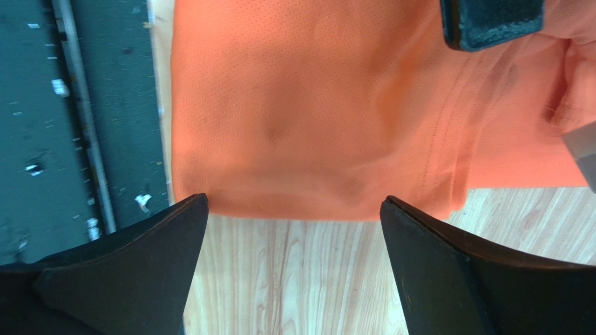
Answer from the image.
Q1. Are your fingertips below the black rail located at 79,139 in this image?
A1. yes

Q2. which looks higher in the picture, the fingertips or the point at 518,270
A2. the fingertips

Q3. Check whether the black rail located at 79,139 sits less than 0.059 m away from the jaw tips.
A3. no

